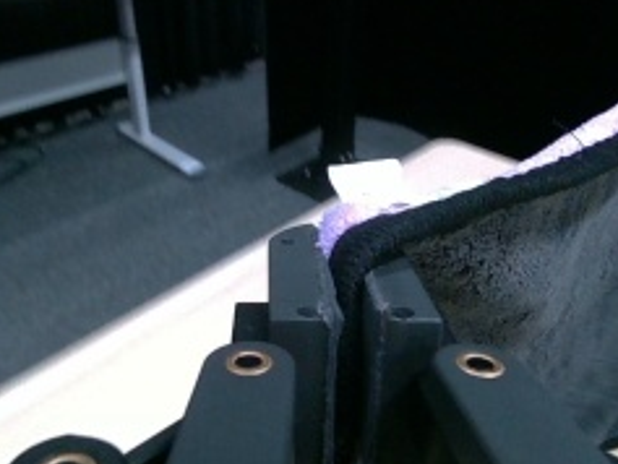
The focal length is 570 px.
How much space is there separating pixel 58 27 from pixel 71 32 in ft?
0.171

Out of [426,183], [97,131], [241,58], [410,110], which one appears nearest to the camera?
[426,183]

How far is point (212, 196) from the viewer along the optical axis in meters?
1.905

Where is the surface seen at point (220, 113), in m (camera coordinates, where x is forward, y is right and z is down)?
(2.465, -0.391, -0.519)

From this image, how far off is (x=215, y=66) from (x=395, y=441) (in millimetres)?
2862

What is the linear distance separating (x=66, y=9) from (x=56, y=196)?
2.295 feet

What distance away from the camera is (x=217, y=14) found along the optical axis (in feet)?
8.709

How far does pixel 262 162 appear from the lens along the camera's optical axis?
210.7 cm

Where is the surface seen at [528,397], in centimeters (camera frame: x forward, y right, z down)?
(6.6, 2.5, 1.9)

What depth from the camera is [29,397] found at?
36.9 cm

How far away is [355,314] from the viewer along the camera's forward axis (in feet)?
0.298

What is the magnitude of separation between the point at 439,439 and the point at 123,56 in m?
2.168

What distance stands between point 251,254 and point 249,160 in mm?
1646

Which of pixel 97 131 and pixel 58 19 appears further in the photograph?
pixel 97 131

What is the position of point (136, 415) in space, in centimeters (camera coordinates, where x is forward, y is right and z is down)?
(36.2, -11.2, 12.0)

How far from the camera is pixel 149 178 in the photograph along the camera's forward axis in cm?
199.2

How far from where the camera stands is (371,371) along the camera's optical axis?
0.265ft

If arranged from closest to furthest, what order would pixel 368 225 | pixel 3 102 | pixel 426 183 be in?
pixel 368 225
pixel 426 183
pixel 3 102

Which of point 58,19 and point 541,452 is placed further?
point 58,19

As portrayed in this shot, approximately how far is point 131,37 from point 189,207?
66.3cm

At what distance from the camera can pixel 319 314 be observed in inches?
3.16

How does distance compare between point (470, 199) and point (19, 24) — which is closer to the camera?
point (470, 199)

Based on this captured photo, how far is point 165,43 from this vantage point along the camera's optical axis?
2.518 metres
